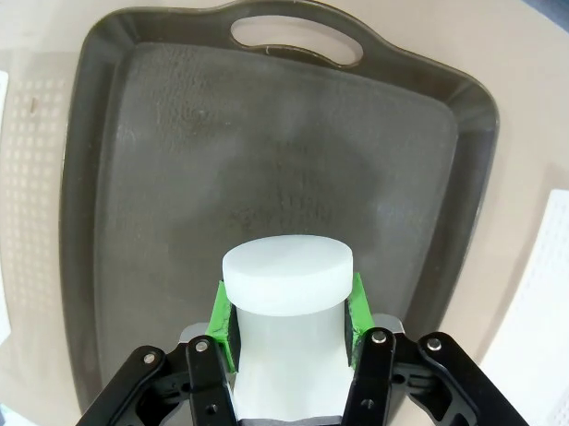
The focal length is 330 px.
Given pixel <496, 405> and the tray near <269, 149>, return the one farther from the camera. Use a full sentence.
Comparing pixel <496, 405> with the tray near <269, 149>, the object at greater depth is the tray near <269, 149>.
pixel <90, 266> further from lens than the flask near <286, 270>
yep
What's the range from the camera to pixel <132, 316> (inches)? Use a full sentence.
The camera is separated from pixel <132, 316> by 9.7 inches.
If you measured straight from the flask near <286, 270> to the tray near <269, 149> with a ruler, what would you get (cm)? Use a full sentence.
Between the flask near <286, 270> and the tray near <269, 149>, the distance is 11.5 centimetres.
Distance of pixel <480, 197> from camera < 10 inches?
yep
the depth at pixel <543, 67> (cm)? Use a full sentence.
In this image, the depth of pixel <543, 67> is roughly 20.0 centimetres.
